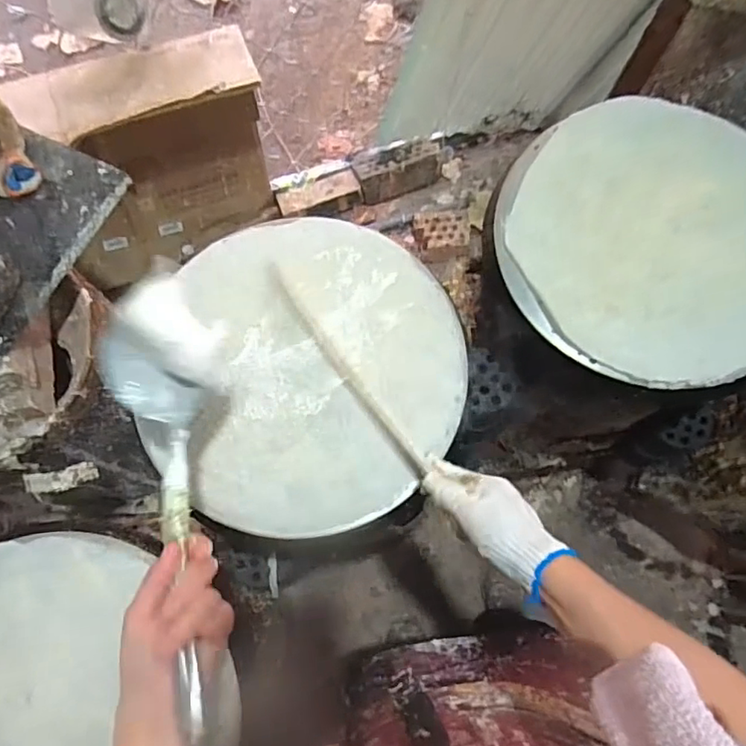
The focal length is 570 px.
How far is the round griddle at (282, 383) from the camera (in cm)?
66.0
